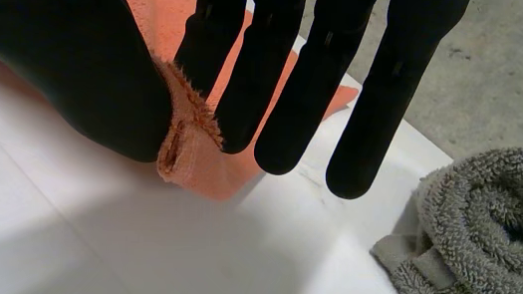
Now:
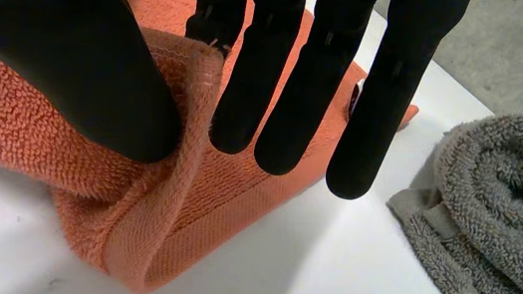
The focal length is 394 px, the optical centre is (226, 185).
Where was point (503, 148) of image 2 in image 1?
[494, 185]
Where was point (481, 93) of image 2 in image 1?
[447, 146]
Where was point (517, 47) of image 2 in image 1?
[476, 102]
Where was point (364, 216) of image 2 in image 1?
[347, 265]
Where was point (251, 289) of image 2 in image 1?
out of view
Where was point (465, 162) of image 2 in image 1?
[455, 201]
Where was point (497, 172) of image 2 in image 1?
[491, 211]
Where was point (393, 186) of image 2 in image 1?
[376, 233]
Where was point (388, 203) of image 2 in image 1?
[371, 251]
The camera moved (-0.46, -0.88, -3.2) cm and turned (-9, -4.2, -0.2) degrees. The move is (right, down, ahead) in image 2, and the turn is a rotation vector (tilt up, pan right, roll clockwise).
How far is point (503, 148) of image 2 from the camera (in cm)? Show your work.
Same point in image 1: (494, 185)
Lens distortion: small
With the camera's turn undone = (494, 185) rotated by (9, 4.2, 0.2) degrees = (543, 122)
Disparity in x = 543 - 503 = 40 px
Pixels from centre = 543 - 226 = 317 px
Depth = (focal length * move right - pixels from centre * move ahead) / disparity = (394 * (-0.46) - 317 * (-3.2)) / 40 = (-181.24 - (-1014.4)) / 40 = 833.16 / 40 = 20.8 cm
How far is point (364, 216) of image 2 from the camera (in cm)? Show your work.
Same point in image 1: (347, 265)
Lens distortion: small
With the camera's turn undone = (347, 265) rotated by (9, 4.2, 0.2) degrees = (377, 204)
Disparity in x = 377 - 364 = 13 px
Pixels from centre = 377 - 226 = 151 px
Depth = (focal length * move right - pixels from centre * move ahead) / disparity = (394 * (-0.46) - 151 * (-3.2)) / 13 = (-181.24 - (-483.2)) / 13 = 301.96 / 13 = 23.2 cm
